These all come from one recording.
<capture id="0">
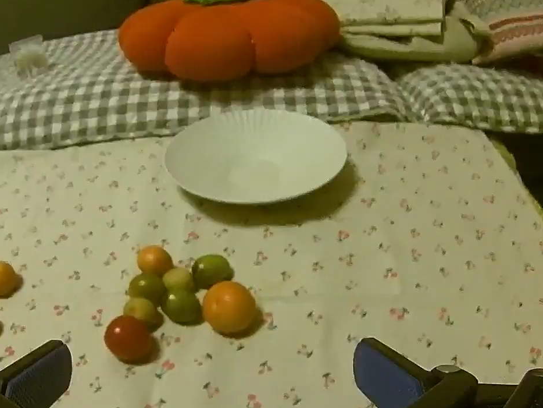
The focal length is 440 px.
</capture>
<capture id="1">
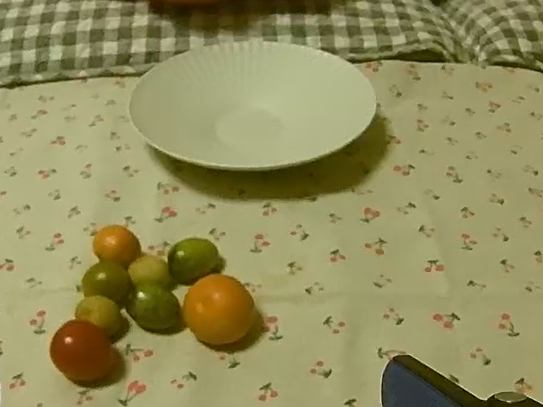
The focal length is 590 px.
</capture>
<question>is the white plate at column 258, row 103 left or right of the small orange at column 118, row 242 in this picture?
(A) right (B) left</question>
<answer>A</answer>
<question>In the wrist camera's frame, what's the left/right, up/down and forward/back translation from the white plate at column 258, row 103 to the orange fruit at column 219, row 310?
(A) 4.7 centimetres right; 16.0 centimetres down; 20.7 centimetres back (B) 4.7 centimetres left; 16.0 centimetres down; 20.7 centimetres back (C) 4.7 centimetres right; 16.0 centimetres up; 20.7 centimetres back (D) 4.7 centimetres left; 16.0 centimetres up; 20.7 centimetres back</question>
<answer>B</answer>
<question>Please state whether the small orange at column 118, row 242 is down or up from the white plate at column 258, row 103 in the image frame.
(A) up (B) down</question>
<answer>B</answer>
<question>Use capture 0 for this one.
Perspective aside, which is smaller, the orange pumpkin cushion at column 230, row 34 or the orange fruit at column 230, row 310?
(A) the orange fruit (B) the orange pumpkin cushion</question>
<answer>A</answer>
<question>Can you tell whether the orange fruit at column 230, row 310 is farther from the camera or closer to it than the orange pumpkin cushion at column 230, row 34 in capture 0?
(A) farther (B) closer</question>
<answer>B</answer>
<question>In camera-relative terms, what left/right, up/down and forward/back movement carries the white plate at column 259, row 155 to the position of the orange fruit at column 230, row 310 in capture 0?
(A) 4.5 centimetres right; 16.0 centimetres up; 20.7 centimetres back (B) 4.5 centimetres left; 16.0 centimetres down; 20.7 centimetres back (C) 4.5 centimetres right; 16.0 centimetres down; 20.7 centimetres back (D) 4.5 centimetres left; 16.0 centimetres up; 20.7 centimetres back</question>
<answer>B</answer>
